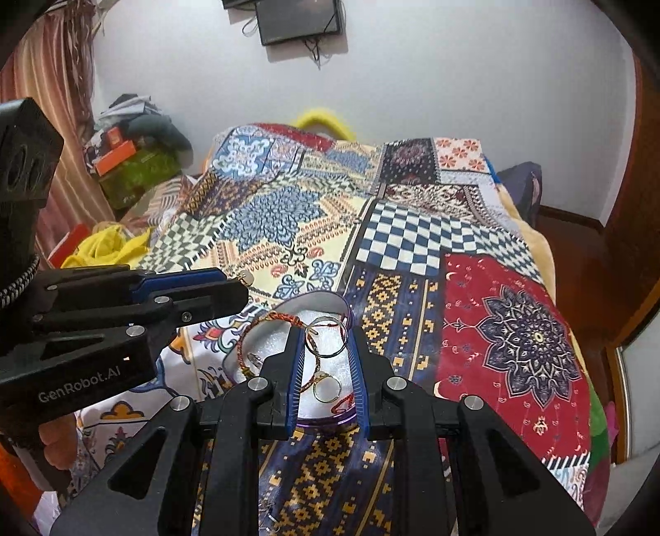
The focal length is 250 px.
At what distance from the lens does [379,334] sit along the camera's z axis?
191 millimetres

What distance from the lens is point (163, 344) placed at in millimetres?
83

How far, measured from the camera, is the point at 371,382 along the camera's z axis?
0.268ft

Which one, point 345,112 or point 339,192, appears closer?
point 339,192

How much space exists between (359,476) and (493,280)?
0.203m

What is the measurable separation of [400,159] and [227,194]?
41.7cm

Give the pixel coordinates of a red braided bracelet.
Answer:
(248, 334)

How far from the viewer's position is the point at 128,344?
60mm

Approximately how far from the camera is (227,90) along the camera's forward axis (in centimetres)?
110.9

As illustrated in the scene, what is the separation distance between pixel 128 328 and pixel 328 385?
0.399ft

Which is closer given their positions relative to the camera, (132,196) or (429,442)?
(429,442)

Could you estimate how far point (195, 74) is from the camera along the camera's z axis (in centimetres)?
103.1

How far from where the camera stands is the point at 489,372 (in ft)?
0.469

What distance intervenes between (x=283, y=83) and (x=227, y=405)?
56.69 inches

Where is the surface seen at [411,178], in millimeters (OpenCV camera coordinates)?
(201, -212, 522)

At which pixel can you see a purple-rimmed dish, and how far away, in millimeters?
(326, 421), 125 millimeters

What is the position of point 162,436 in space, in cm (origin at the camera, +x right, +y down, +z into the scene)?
(-4.5, 4.7, 5.1)

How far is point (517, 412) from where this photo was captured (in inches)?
4.50

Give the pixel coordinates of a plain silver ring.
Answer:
[328,356]

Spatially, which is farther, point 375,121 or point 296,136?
point 375,121
